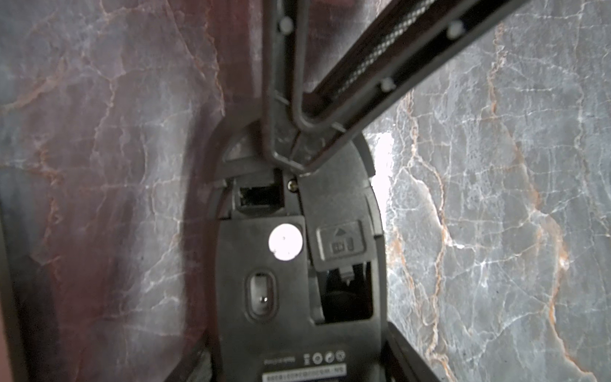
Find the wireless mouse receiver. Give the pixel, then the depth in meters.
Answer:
(259, 197), 0.079 meters

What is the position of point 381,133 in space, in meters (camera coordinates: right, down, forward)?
(0.035, -0.025, 0.116)

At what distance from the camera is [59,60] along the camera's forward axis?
0.094 metres

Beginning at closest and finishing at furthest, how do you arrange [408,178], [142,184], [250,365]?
[250,365] → [142,184] → [408,178]

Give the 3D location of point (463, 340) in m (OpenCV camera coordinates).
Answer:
(0.072, 0.065, 0.115)

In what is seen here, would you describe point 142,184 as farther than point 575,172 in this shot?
No

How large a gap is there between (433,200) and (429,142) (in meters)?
0.026

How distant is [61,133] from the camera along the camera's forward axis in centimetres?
9.2

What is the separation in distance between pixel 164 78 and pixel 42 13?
0.050 meters

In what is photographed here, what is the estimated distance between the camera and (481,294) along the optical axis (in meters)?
0.119

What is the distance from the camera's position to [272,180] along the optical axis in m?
0.078

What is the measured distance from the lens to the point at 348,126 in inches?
2.60

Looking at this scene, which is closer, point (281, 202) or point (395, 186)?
point (281, 202)

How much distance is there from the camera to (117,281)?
0.301 ft

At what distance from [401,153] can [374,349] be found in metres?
0.078

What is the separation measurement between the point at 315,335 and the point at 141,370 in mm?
70

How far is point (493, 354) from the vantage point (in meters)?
0.117

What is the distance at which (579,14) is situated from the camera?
5.64 inches
